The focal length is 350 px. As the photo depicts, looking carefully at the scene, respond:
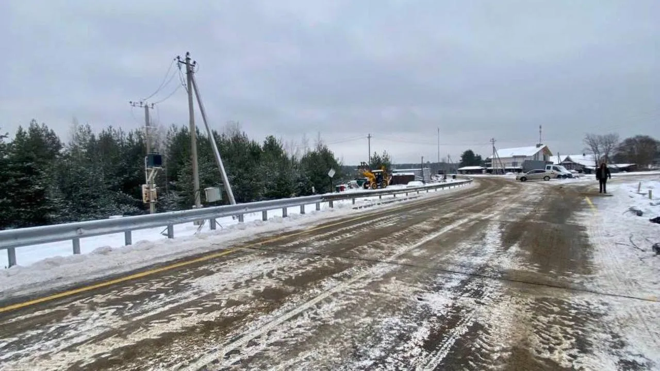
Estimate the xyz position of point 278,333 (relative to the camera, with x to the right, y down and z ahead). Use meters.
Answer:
(-0.52, 1.49, 3.51)

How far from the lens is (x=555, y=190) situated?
26.4 m

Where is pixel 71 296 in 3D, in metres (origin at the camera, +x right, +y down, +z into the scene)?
(-3.50, 1.50, 4.74)

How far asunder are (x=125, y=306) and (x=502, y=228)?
9.50 meters

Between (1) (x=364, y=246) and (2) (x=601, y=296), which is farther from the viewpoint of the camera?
(1) (x=364, y=246)

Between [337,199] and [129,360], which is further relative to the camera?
[337,199]

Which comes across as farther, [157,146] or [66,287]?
[157,146]

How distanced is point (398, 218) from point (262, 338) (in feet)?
30.5

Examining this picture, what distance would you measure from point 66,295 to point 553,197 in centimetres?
2354

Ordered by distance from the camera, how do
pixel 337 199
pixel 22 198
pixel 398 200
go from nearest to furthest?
pixel 337 199, pixel 398 200, pixel 22 198

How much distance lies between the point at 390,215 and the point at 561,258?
22.7 ft

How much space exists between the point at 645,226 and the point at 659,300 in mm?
6778

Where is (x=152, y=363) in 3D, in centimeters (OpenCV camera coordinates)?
(-153, 153, 301)

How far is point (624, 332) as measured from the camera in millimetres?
3568

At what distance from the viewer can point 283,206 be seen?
43.7 feet

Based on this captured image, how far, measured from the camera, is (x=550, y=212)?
13898mm

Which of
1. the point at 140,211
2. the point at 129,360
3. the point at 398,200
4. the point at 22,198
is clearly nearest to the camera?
the point at 129,360

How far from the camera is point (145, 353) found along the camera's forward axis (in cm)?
316

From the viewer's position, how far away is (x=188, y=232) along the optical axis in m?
10.5

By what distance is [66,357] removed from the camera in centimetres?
311

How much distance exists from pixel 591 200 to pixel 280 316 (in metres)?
20.4

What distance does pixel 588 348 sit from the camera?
10.7ft

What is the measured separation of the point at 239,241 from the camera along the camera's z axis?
8484mm
